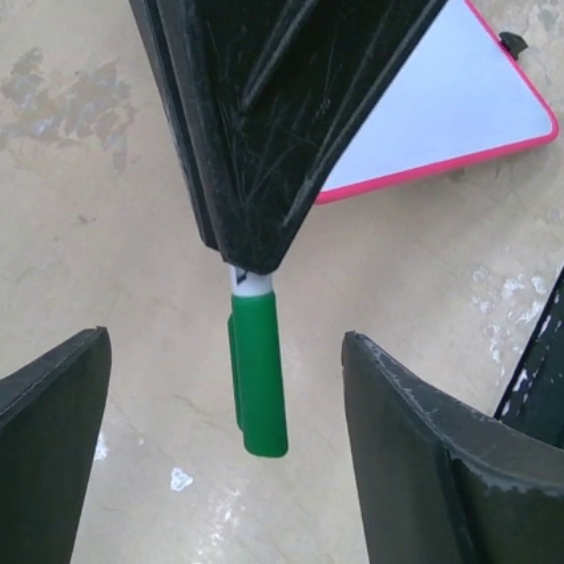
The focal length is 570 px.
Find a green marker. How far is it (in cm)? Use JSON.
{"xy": [260, 378], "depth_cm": 13.6}
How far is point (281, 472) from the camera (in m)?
0.424
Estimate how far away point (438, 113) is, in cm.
39.4
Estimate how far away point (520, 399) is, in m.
0.413
